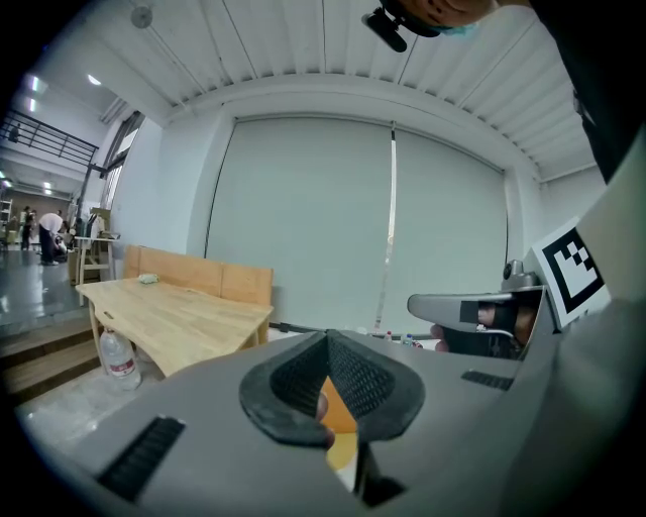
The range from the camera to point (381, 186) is 1.23 meters.
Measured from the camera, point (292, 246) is 1.26 meters away.
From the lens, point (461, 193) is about 1.20 meters away.
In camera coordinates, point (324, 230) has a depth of 1.25 meters.
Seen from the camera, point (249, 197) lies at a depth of 1.27 meters.
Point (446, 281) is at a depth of 1.23 meters.
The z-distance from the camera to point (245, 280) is 1.04 meters.
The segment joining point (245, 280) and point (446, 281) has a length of 1.76 meters.
